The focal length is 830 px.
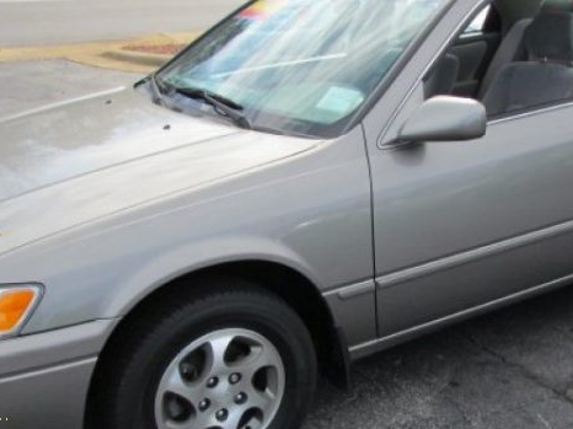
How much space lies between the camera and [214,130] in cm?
302

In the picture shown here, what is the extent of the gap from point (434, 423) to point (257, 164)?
1168 mm

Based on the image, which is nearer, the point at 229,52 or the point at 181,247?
the point at 181,247

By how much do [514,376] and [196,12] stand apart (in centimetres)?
1126

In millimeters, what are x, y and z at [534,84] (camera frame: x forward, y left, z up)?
(3356, -1013, 531)

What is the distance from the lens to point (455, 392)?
3.20m

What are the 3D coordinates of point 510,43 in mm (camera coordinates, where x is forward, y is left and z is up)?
(3634, -990, 752)

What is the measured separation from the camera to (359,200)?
2.77 meters

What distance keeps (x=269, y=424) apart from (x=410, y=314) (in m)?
0.66

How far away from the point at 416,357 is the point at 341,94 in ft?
3.92

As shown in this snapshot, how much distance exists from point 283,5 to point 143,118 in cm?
93

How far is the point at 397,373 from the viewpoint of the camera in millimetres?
3370

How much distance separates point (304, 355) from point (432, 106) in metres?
0.95

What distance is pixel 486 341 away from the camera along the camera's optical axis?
3586 mm

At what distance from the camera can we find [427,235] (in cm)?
293

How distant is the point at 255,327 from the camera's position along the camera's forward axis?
2.66 metres

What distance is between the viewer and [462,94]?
3.52m

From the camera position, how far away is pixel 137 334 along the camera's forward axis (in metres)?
2.48

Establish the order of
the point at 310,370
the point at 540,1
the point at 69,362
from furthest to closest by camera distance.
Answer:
the point at 540,1 > the point at 310,370 > the point at 69,362

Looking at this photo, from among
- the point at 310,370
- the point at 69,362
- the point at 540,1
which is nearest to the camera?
the point at 69,362

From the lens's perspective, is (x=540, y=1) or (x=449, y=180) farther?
(x=540, y=1)

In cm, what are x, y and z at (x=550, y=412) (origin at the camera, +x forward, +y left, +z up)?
(304, -99, -74)
